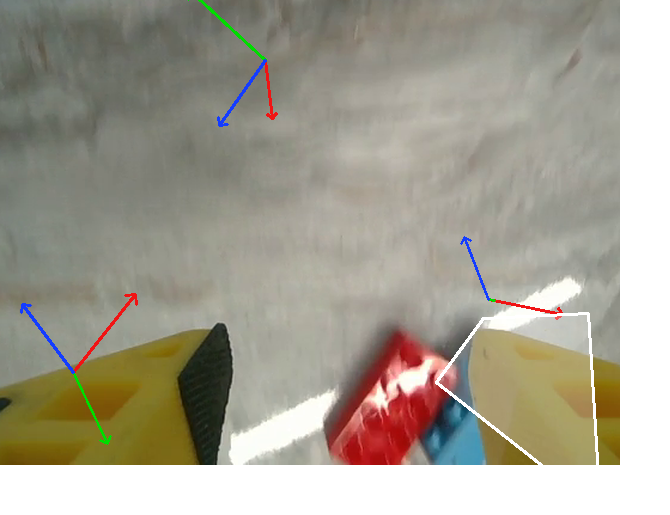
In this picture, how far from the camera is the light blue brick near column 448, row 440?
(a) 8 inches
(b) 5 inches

(a)

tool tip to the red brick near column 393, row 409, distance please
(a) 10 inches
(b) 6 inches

(b)

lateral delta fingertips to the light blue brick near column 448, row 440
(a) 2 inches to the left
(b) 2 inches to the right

(b)

